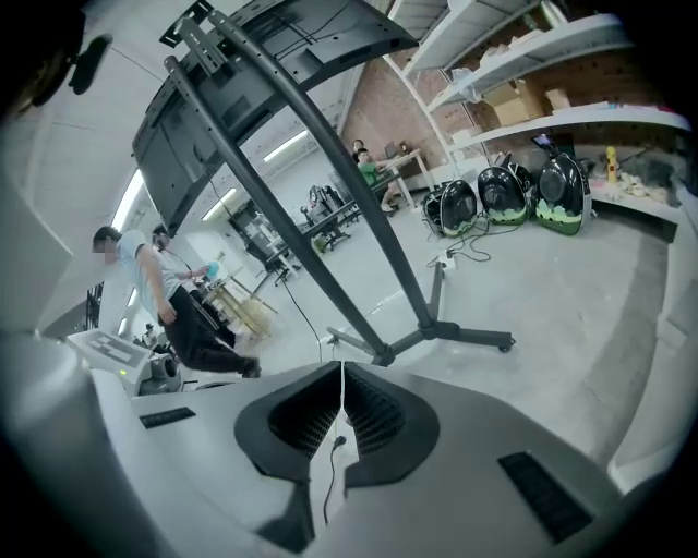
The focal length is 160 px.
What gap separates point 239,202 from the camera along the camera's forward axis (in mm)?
3738

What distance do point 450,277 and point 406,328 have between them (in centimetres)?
40.2

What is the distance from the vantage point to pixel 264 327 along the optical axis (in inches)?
71.91

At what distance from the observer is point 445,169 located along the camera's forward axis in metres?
1.985

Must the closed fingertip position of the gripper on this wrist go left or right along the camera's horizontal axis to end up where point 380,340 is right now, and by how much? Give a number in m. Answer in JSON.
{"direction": "right", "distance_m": 0.130}

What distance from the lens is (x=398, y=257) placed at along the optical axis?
1.409ft

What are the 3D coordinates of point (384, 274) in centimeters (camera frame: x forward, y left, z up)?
(130.9, -31.3, 6.2)

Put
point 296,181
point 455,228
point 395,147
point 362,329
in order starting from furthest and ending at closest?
point 296,181
point 395,147
point 455,228
point 362,329

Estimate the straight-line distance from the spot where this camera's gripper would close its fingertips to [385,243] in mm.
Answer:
361

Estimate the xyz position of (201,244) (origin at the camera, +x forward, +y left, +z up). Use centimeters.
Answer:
(326.4, 353.1, 91.3)

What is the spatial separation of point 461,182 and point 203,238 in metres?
5.006

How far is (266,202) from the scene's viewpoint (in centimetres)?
35.8

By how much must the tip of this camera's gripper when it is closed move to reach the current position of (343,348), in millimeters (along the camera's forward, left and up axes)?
(796, 7, -324)

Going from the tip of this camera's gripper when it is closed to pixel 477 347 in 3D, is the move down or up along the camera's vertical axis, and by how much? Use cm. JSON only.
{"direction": "down", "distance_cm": 18.8}

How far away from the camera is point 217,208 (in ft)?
11.449

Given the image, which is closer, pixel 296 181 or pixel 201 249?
pixel 201 249

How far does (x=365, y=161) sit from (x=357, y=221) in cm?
162.4

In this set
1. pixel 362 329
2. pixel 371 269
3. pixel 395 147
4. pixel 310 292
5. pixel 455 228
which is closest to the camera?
pixel 362 329

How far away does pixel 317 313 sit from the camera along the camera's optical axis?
1412mm

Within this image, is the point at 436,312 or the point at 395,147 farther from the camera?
the point at 395,147

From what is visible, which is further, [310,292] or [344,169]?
[310,292]

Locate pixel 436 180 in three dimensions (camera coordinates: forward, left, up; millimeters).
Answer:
(2265, -1492, 1661)

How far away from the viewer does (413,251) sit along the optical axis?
130.6cm

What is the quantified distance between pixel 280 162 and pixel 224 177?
4.988 feet

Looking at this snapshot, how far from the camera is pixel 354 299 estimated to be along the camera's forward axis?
1.263 metres

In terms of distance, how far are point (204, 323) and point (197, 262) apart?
2.593 meters

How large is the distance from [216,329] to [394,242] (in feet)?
7.185
